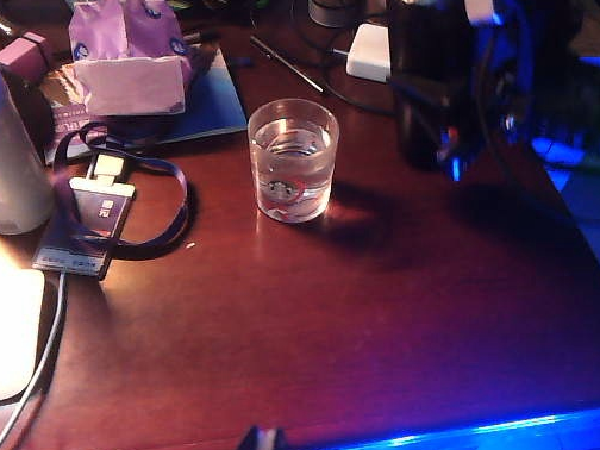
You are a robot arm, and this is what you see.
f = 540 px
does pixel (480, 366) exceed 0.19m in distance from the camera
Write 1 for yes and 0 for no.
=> 1
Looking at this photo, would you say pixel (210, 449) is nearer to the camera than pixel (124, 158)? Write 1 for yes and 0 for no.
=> 1
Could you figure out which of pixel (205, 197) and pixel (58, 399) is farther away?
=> pixel (205, 197)
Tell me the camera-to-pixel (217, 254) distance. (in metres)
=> 0.489m
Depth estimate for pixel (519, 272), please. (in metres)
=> 0.489m
